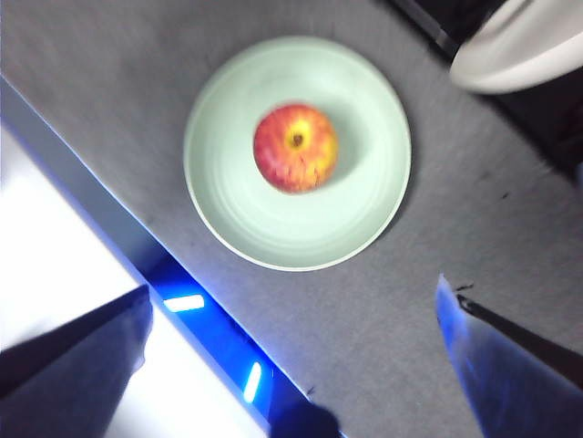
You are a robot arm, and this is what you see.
Teleop check — nudging the hand 40 cm forward, would it still be short of the apple? (yes/no) -> no
In 3D, how far are the fingertips from the green plate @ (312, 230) in centimeters? Roughly is fine. -> 24 cm
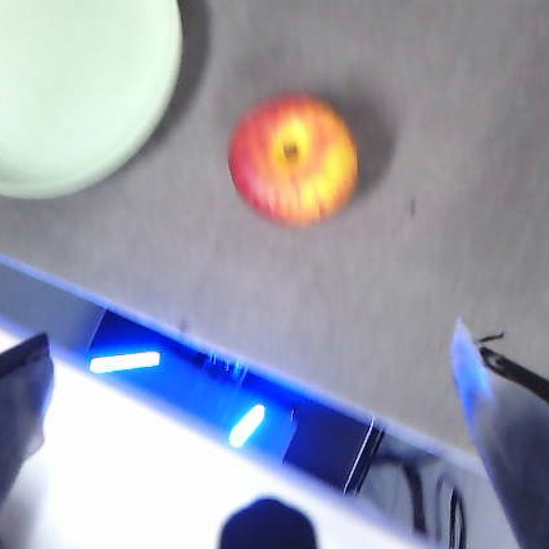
Teleop check — nudging the hand 62 cm forward, would it still be short of the green plate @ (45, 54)? (yes/no) -> no
In 3D, how far are the fingertips from the apple in centimeters? Roughly is fine. -> 19 cm
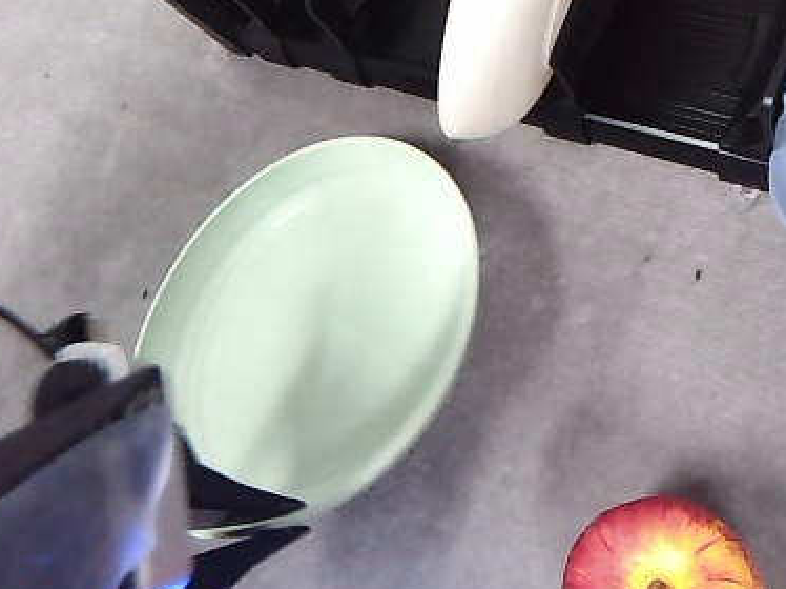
Teleop check — nudging the hand 80 cm forward, would it still be short of the green plate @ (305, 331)? (yes/no) -> no
In 3D, how far are the fingertips from the apple in centimeters? Roughly is fine. -> 5 cm
